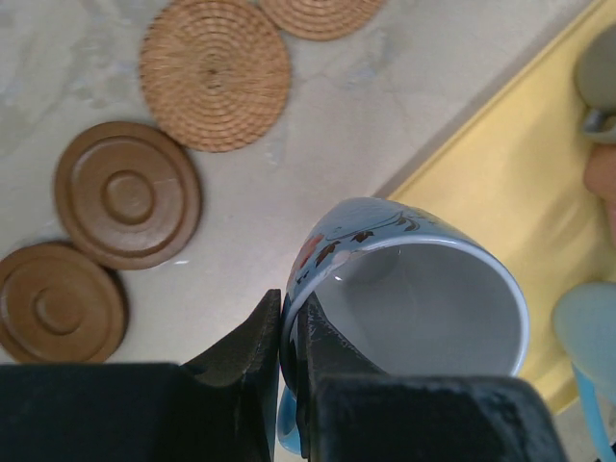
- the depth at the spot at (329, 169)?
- About 277mm.
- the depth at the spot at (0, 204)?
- About 286mm.
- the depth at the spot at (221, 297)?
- About 296mm.
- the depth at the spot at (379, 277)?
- About 207mm.
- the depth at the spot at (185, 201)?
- About 274mm.
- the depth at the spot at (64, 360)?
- About 299mm.
